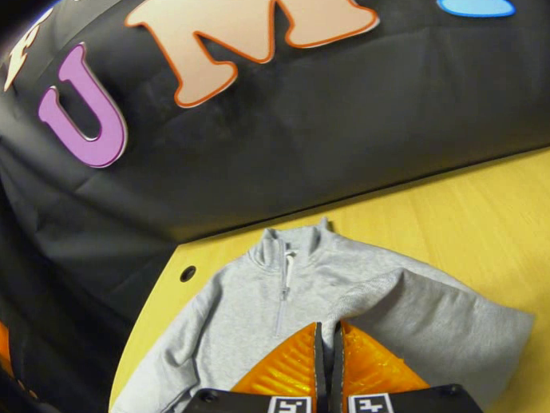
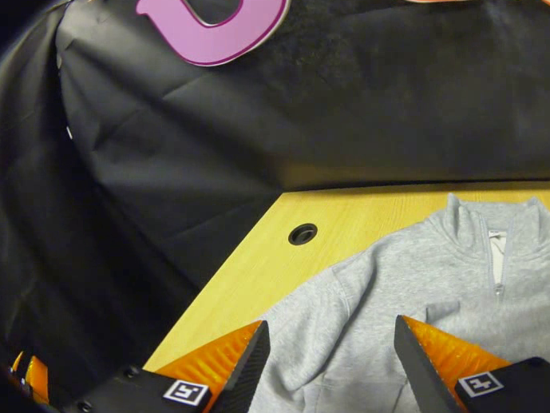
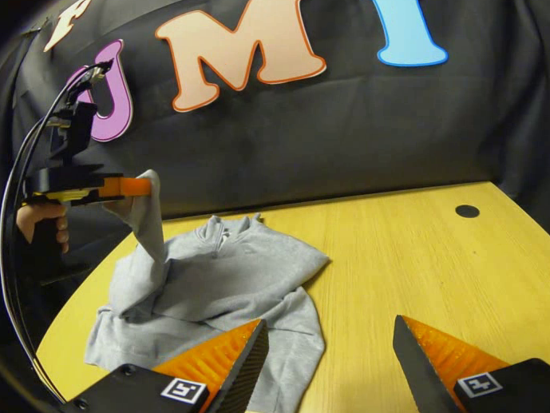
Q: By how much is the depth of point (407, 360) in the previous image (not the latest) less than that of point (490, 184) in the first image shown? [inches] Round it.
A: 10 inches.
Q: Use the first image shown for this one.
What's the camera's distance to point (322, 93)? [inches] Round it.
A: About 15 inches.
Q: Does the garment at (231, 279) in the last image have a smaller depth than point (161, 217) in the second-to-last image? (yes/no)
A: Yes.
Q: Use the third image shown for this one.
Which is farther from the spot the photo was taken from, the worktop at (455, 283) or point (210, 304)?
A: Point (210, 304).
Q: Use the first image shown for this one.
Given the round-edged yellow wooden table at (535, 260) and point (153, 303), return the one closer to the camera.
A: The round-edged yellow wooden table at (535, 260).
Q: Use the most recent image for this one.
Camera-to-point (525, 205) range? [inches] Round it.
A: About 19 inches.
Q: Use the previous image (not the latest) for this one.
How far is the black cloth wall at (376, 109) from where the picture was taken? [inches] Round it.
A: About 13 inches.
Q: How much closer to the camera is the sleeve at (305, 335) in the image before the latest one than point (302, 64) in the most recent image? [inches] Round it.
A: 9 inches.
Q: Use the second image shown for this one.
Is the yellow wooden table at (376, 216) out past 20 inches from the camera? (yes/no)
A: No.
